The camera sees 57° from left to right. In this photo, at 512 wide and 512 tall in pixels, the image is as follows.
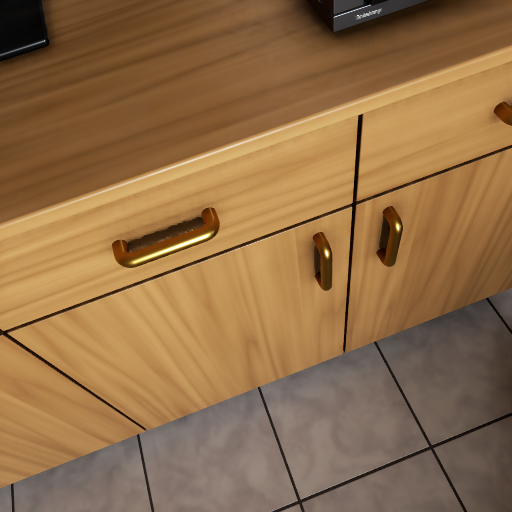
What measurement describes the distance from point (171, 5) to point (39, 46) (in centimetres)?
16.3

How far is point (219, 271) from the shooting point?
60.3 cm

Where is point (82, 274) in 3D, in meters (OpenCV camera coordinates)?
(-0.191, 0.020, 0.517)

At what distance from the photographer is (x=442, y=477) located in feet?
3.110

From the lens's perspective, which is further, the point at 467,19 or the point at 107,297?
the point at 107,297

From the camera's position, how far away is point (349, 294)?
2.597ft

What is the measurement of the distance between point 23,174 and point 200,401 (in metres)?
0.644

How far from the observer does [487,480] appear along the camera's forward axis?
93.5cm

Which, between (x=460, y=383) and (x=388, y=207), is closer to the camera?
(x=388, y=207)

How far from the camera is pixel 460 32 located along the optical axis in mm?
470

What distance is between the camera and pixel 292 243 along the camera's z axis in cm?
60.9

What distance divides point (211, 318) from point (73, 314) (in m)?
0.201

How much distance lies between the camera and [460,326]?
3.641ft

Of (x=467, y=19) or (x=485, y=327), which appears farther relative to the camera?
(x=485, y=327)

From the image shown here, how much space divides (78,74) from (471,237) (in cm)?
63.1

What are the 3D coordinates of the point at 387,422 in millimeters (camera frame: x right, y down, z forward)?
(285, 361, 1017)

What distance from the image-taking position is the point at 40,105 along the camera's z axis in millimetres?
497

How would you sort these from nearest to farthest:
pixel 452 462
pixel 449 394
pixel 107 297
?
pixel 107 297
pixel 452 462
pixel 449 394

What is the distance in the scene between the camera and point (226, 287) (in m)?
0.640

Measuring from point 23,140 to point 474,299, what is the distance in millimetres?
928

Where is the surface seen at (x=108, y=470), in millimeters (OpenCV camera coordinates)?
(-327, 476, 1041)

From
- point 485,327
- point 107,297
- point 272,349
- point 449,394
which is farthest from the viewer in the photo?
point 485,327

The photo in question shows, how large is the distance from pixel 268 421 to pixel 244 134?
0.786 meters
